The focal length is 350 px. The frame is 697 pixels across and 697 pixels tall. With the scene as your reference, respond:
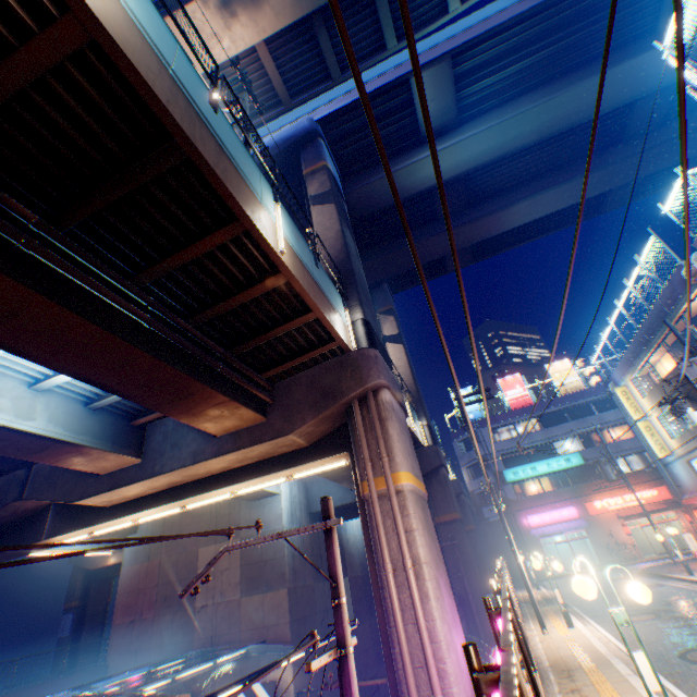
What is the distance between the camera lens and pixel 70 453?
11773 millimetres

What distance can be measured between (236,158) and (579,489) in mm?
41108

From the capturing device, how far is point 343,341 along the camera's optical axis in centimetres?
1164

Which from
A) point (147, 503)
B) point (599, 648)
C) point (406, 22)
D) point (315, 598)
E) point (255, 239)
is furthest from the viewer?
point (315, 598)

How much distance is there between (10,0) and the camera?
445cm

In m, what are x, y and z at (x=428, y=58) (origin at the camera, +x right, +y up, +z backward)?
(4.51, 16.34, -19.62)

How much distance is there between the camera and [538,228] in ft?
103

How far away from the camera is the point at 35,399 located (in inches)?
413

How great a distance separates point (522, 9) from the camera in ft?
60.7

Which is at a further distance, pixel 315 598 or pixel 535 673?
pixel 315 598

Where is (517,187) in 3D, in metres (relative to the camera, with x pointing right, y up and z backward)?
(13.18, 12.50, -27.12)

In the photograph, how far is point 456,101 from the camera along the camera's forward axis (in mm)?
21594

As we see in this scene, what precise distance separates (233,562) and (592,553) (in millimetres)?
34002

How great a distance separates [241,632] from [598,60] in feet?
126

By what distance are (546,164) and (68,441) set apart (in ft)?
107

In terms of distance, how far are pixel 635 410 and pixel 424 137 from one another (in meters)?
24.2

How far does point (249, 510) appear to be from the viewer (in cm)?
2177

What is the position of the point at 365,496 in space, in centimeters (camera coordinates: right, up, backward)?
(50, -434, -1026)

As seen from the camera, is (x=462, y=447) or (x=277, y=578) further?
(x=462, y=447)

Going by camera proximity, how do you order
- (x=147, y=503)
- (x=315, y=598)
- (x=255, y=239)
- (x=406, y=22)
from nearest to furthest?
(x=406, y=22) → (x=255, y=239) → (x=147, y=503) → (x=315, y=598)

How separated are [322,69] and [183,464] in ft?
66.0

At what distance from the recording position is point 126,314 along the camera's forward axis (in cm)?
782

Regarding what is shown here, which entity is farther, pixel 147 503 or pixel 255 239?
pixel 147 503
